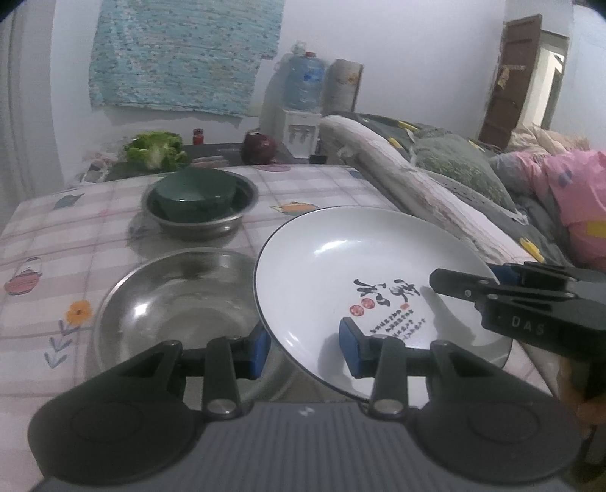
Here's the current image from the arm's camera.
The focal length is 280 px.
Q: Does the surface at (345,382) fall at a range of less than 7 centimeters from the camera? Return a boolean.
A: False
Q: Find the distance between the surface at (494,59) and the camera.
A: 194.2 centimeters
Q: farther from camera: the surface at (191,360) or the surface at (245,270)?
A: The surface at (245,270)
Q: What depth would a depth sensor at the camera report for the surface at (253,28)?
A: 148.3 centimeters
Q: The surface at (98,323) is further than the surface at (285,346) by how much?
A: 6.1 centimeters
